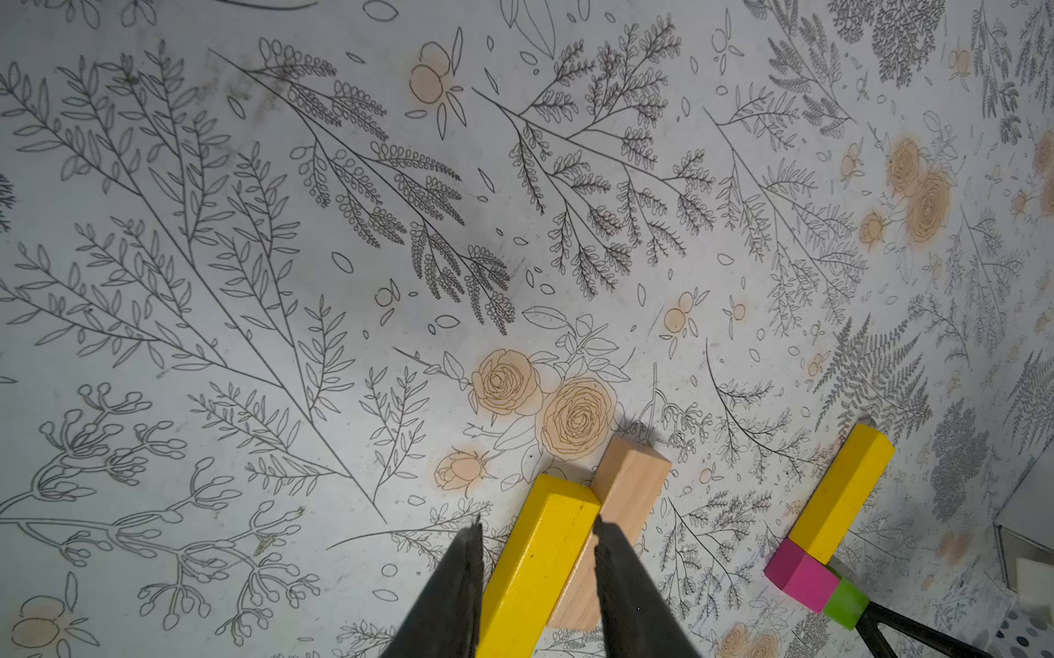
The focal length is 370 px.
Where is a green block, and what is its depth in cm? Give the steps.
Position in the image: (847, 604)
Edge pixels: (836, 621), (856, 587)
Apparent size = √((856 - 836)² + (621 - 587)²) = 39 px
True size ≈ 3.0 cm
Depth = focal length · true size / apparent size = 370 · 3.0 / 39 = 28.5 cm
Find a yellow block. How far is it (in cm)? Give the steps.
Position in the image: (554, 524)
Edge pixels: (500, 557), (563, 586)
Apparent size = √((563 - 500)² + (586 - 557)²) = 69 px
True size ≈ 3.2 cm
Depth = focal length · true size / apparent size = 370 · 3.2 / 69 = 17.2 cm
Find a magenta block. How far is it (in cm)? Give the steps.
Position in the image: (796, 569)
Edge pixels: (787, 594), (815, 559)
Apparent size = √((815 - 787)² + (594 - 559)²) = 45 px
True size ≈ 2.9 cm
Depth = focal length · true size / apparent size = 370 · 2.9 / 45 = 23.8 cm
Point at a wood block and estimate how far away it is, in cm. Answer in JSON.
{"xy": [634, 469], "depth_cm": 17.4}
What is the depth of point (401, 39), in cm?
11.7
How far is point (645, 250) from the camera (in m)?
0.166
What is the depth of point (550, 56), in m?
0.134
